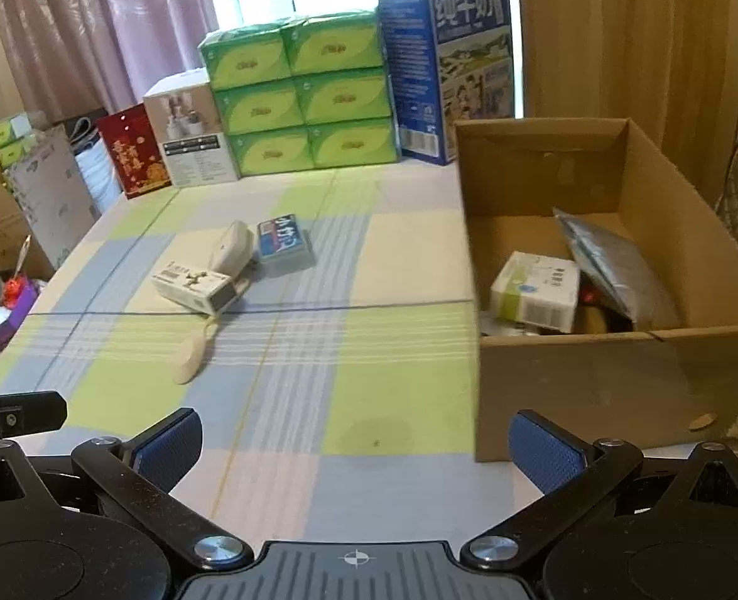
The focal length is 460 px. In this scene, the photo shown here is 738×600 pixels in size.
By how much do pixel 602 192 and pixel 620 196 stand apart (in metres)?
0.027

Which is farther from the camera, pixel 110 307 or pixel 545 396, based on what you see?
pixel 110 307

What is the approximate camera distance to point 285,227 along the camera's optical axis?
557 millimetres

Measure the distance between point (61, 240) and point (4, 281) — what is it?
231mm

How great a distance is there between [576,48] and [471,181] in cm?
40.1

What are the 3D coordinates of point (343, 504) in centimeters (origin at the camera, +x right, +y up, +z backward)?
(-1.8, -14.8, -32.0)

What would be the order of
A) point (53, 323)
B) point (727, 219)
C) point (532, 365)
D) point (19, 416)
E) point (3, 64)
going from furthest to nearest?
point (3, 64)
point (727, 219)
point (53, 323)
point (532, 365)
point (19, 416)

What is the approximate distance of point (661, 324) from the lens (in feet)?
1.115

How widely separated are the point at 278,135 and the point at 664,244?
559 millimetres

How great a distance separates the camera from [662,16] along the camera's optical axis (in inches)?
23.54

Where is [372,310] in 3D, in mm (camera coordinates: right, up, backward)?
(4, -11, -474)

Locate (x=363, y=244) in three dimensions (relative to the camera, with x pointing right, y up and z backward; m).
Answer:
(-0.007, 0.066, -0.560)

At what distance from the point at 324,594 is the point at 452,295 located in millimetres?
436

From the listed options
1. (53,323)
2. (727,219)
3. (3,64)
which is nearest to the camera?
(53,323)

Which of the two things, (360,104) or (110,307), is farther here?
(360,104)

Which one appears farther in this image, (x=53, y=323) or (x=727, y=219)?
(x=727, y=219)

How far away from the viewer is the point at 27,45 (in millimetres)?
1365

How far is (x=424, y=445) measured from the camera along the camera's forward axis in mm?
349

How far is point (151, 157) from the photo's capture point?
0.730 meters

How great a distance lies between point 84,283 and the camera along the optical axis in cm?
59.7

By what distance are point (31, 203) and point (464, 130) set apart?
1.223 m

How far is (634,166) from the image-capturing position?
45.3 centimetres

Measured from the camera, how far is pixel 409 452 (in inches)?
13.61
